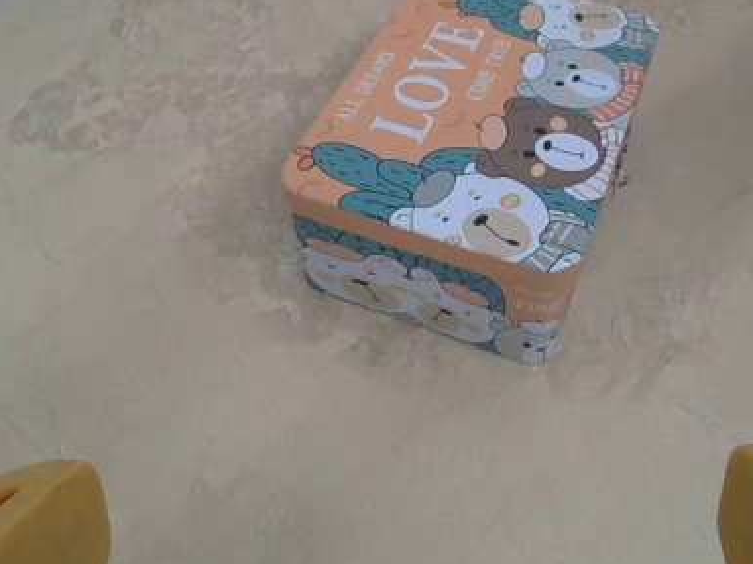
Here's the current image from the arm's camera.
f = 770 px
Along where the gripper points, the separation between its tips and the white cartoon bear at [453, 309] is 21.2 centimetres.
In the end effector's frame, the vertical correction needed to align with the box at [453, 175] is 5.6 centimetres down.
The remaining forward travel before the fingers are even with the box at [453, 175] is 22.5 centimetres.
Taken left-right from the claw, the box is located 1.6 centimetres right.
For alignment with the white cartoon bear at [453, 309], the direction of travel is right.
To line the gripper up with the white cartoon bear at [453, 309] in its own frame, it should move 1.7 centimetres right and 11.3 centimetres down.
